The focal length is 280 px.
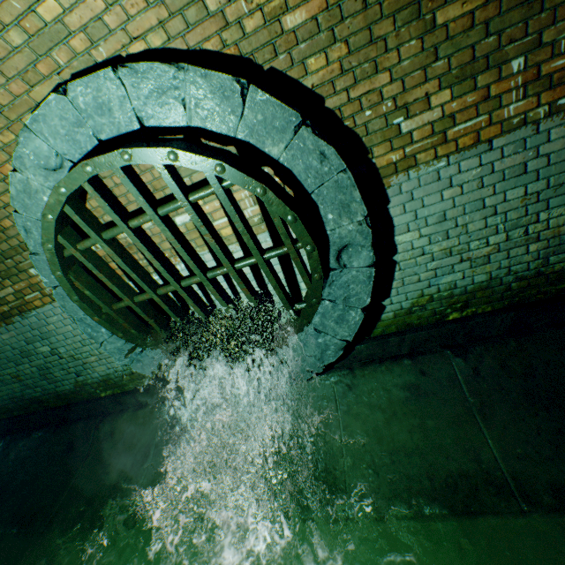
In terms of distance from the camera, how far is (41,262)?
2930 mm

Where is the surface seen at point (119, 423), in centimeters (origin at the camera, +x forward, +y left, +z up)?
(416, 240, -207)

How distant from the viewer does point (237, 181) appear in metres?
2.00

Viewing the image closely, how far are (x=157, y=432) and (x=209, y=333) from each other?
1764mm

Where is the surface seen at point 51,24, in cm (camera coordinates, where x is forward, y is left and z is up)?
(177, 144, 161)

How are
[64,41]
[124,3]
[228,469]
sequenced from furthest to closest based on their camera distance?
[228,469] → [64,41] → [124,3]

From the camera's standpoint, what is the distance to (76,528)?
325cm

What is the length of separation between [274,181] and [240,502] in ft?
9.97

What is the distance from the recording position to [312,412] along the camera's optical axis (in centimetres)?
318

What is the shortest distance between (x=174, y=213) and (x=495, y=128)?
2.83 m

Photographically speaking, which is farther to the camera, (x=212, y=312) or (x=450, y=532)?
(x=212, y=312)

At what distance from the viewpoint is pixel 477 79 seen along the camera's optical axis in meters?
2.03

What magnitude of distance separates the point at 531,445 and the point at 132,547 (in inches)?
154

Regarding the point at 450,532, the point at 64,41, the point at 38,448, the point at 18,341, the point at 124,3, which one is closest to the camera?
the point at 124,3

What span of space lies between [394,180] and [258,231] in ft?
4.32

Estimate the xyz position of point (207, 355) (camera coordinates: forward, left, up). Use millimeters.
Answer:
(3504, 925, -903)

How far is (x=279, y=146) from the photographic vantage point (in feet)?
6.98

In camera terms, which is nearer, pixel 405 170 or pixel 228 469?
pixel 405 170

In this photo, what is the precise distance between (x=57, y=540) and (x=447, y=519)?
4286 millimetres

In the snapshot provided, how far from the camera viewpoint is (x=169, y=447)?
3.62 meters

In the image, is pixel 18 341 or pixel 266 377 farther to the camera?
pixel 18 341

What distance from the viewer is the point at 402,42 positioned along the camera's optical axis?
76.3 inches

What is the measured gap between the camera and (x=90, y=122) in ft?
6.82
